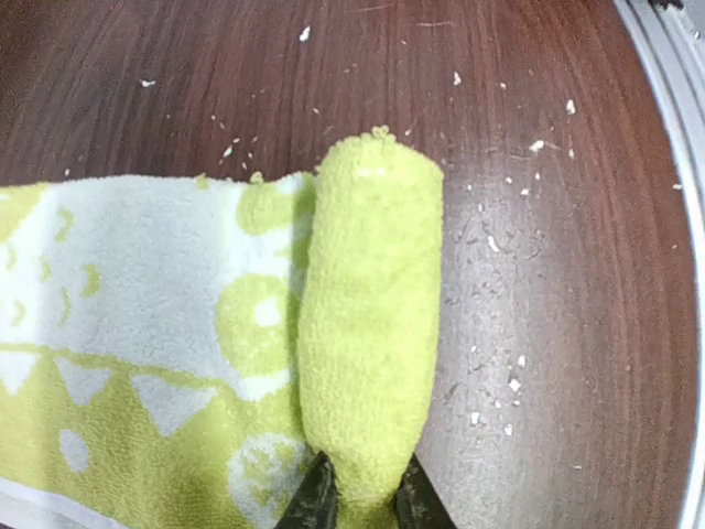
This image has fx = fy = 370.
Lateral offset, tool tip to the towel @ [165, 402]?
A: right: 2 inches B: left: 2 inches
B
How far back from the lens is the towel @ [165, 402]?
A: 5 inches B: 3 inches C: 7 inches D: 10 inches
B
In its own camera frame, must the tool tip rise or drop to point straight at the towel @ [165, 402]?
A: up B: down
A
